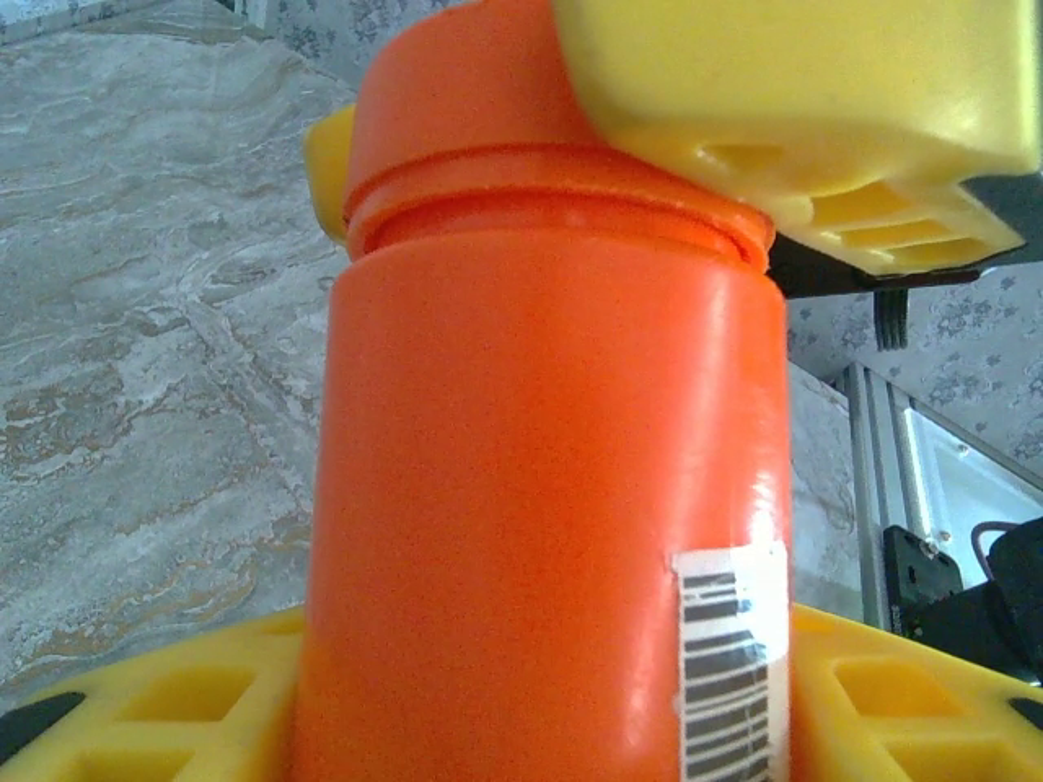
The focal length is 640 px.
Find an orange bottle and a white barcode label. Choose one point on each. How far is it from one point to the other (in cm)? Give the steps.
Orange bottle: at (556, 414), depth ≈ 5.2 cm
White barcode label: at (734, 655), depth ≈ 5.5 cm
Gap across the image ≈ 2.6 cm
Depth gap = 5.5 − 5.2 = 0.3 cm
Distance = √(gap across the image² + depth gap²) = √(2.6² + 0.3²) = 2.6 cm
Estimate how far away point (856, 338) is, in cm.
66.1
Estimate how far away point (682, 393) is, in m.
0.054
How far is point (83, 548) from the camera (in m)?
0.270
